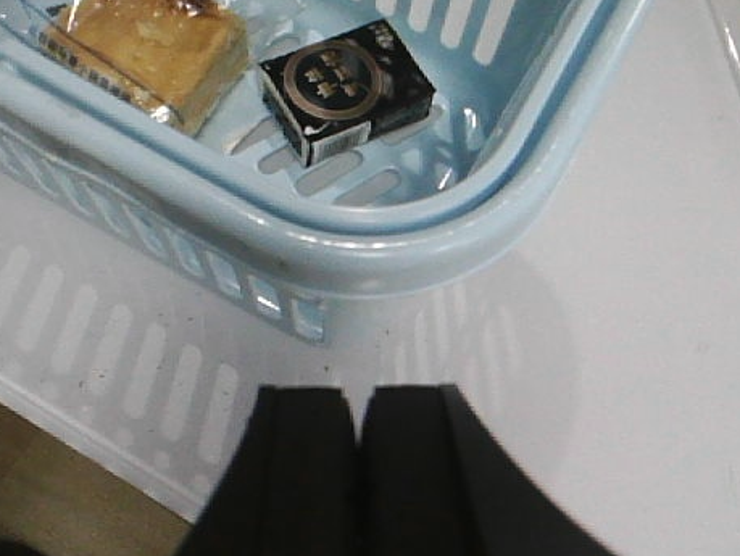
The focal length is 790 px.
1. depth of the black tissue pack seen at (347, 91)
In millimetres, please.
In this image, the depth of the black tissue pack seen at (347, 91) is roughly 392 millimetres.
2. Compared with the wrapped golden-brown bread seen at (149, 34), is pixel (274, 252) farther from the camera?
no
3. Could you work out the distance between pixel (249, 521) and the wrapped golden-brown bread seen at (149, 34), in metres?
The Euclidean distance from pixel (249, 521) to the wrapped golden-brown bread seen at (149, 34) measures 0.33 metres.
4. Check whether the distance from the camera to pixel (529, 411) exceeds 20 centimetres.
yes
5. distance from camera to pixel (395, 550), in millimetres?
The camera is separated from pixel (395, 550) by 82 millimetres.
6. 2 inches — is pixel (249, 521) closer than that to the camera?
no
